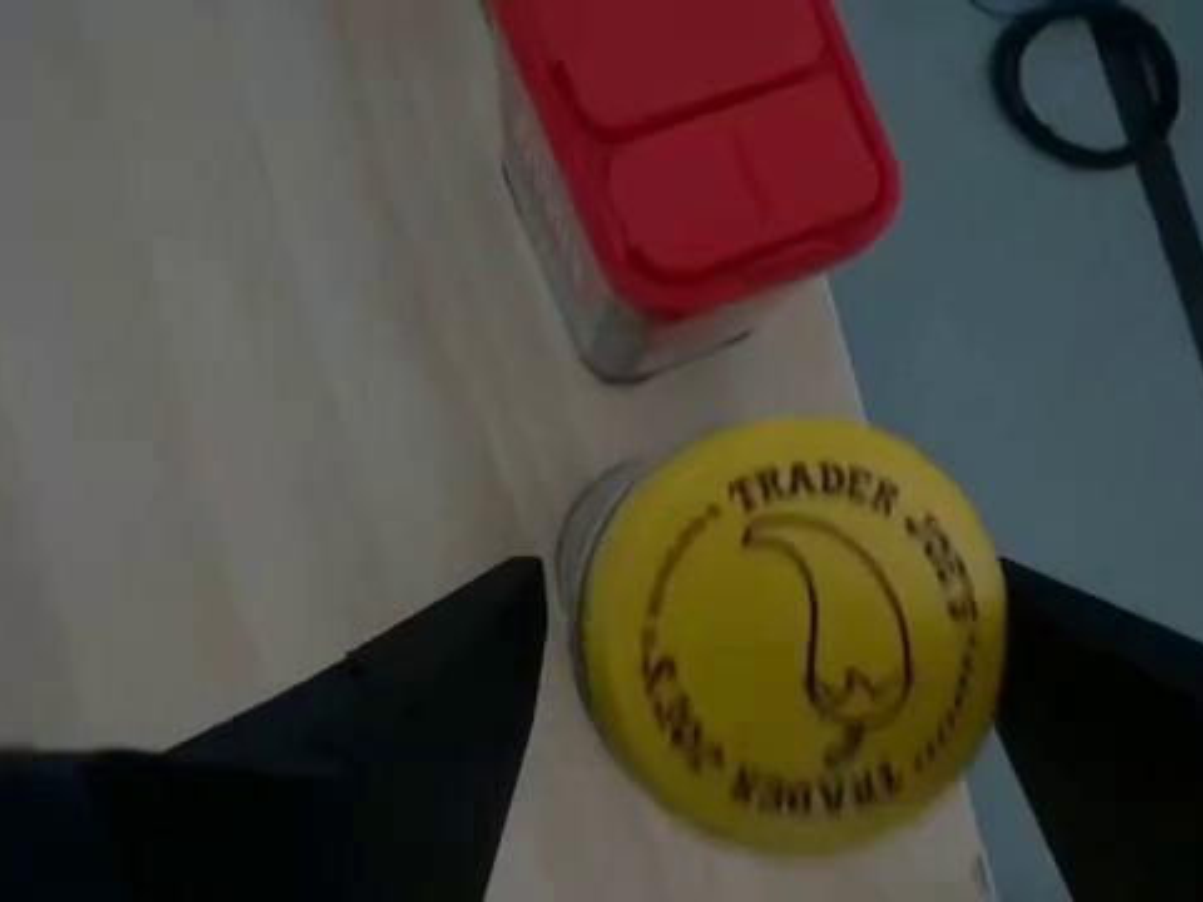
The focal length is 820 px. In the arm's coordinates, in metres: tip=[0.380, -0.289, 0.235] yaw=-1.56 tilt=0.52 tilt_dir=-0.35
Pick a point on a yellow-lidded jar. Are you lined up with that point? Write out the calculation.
Yellow-lidded jar: at (788, 622)
Where the gripper would land: (760, 591)
Gap right in the image ~ -0.004 m
Gap up in the image ~ -0.003 m
Image right, in the arm's axes = (cos(yaw), sin(yaw)) = (cos(-1.56), sin(-1.56)) = (0.011, -1.000)
Image up, in the arm's axes = (-sin(yaw), cos(yaw)) = (1.000, 0.011)
Move = gap right * image right + gap up * image up = -0.004 * (0.011, -1.000) + (-0.003) * (1.000, 0.011) = (-0.003, 0.004) m
Target = tip + move = (0.380, -0.289) + (-0.003, 0.004) = (0.377, -0.285) m
Distance to move = sqrt((-0.003)**2 + 0.004**2) = 0.005 m
Lined up (within 0.02 m)? 0.005 < 0.02, so yes
